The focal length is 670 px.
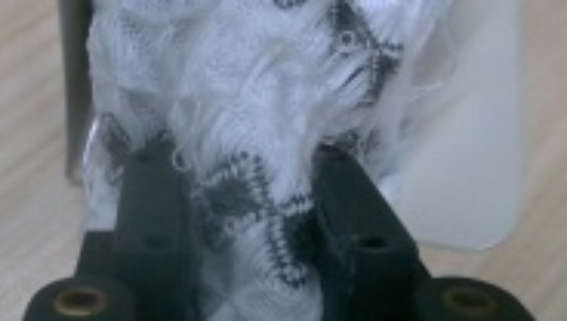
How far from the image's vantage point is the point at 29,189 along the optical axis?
0.410 ft

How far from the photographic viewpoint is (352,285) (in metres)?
0.077

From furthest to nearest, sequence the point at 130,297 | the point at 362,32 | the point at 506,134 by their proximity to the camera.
the point at 506,134 → the point at 362,32 → the point at 130,297

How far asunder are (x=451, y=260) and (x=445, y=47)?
0.045 metres

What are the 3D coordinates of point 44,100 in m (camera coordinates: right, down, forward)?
(-0.049, -0.012, 0.132)

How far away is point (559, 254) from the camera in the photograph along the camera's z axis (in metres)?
0.134

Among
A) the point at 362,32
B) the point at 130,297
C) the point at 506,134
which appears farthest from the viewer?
the point at 506,134

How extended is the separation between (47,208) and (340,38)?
0.217 ft

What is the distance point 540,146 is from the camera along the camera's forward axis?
0.464 feet

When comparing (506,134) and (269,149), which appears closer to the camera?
(269,149)

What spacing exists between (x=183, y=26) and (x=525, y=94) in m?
0.083

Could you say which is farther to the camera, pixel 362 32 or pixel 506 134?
pixel 506 134

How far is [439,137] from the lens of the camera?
0.457 ft

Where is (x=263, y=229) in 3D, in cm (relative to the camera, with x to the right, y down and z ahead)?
(-0.3, 0.9, 8.3)

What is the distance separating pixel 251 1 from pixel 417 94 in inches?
2.35

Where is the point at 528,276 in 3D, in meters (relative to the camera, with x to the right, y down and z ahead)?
(0.044, 0.021, 0.131)

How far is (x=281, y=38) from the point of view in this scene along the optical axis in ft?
0.300

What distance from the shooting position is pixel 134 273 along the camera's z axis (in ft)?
0.239

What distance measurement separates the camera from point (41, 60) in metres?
0.136

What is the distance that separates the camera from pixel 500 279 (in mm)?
130

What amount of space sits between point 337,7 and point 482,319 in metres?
0.045

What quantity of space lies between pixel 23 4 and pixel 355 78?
8.4 centimetres

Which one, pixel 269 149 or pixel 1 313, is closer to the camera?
pixel 269 149
